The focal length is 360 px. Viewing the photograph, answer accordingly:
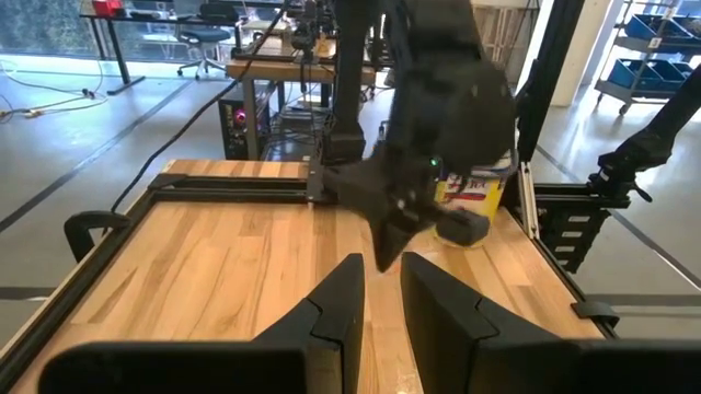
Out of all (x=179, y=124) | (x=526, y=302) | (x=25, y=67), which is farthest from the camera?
(x=25, y=67)

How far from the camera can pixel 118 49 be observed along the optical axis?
13.886 feet

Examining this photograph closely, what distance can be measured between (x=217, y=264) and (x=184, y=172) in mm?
337

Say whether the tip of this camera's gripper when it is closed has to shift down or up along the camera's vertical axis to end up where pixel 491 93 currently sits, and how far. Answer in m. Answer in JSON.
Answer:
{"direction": "up", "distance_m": 0.097}

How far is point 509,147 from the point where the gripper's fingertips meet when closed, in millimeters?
210

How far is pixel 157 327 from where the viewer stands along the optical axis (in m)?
0.456

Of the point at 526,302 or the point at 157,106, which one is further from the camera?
the point at 157,106

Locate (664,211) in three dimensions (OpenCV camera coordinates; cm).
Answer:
(221.3, 8.2, 249.0)

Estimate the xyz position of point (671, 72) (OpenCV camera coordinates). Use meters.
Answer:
(3.625, -1.449, 3.985)

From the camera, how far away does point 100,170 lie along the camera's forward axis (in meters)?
2.575

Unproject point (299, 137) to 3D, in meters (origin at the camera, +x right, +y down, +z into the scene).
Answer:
(-0.415, -0.492, 2.772)

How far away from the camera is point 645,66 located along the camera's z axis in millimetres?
3933

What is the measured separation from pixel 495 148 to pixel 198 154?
9.611ft

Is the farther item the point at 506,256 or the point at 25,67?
the point at 25,67

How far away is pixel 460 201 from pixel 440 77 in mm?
326

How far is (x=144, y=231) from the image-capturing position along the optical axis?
0.625m

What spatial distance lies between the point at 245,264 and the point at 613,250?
90.79 inches

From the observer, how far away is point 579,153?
3.202 m

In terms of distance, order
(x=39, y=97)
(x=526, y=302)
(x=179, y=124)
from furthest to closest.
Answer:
(x=39, y=97), (x=179, y=124), (x=526, y=302)

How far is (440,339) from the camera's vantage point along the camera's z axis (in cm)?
7.3

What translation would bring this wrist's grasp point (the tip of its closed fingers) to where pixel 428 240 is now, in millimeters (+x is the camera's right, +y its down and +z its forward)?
(128, 54, 535)

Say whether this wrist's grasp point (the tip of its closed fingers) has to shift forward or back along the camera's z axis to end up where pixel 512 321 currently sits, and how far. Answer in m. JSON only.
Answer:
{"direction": "back", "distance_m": 0.045}

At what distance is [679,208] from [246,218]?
3182 mm

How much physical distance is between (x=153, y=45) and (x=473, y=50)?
5.240m

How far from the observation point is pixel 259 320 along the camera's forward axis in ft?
1.565

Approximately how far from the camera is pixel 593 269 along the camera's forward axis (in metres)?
1.921
